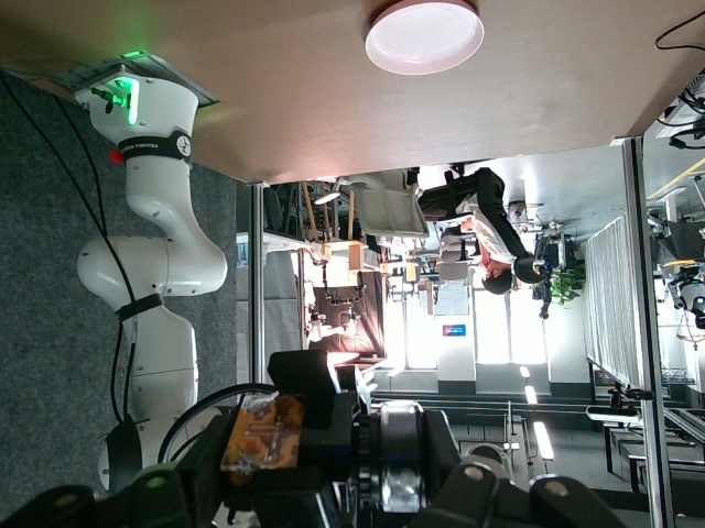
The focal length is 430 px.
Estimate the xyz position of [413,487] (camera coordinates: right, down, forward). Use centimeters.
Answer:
(1.7, 6.7, 12.9)

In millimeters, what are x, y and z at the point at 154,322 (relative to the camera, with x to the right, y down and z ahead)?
(-299, 80, 630)

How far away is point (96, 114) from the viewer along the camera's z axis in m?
0.792

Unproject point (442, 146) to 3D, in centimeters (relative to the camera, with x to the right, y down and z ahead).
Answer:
(24.7, -35.1, 122.4)

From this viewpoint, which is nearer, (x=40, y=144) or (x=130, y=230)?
(x=40, y=144)

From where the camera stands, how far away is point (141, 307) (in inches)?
24.89

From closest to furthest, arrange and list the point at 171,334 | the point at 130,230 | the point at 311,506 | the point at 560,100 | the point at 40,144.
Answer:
the point at 311,506 → the point at 171,334 → the point at 40,144 → the point at 560,100 → the point at 130,230

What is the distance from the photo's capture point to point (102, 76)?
759 mm

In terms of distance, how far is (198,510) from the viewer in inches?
4.69

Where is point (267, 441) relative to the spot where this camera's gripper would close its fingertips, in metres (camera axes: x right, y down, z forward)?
(-0.018, -0.007, -0.028)

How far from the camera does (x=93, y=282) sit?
61.3 centimetres

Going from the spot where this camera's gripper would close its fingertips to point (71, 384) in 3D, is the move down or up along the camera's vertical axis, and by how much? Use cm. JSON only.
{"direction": "down", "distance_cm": 18.0}

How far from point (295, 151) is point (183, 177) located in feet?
1.535

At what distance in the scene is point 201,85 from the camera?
824 mm

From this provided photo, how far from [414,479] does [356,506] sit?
22 millimetres

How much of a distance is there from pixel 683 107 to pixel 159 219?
1.247m

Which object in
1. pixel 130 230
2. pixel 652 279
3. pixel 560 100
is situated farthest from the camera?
pixel 652 279

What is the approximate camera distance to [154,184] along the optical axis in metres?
0.746

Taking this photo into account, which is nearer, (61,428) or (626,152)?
(61,428)

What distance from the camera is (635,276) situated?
1159mm

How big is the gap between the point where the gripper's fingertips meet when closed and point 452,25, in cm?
68.4

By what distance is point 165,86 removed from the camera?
0.782m

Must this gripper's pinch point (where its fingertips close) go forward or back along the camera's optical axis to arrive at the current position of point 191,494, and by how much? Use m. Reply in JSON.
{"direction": "back", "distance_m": 0.048}

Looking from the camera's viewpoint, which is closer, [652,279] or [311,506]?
[311,506]

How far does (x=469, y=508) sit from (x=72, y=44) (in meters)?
0.863

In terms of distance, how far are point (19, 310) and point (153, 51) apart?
0.540 m

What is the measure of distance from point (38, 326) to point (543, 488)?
0.986m
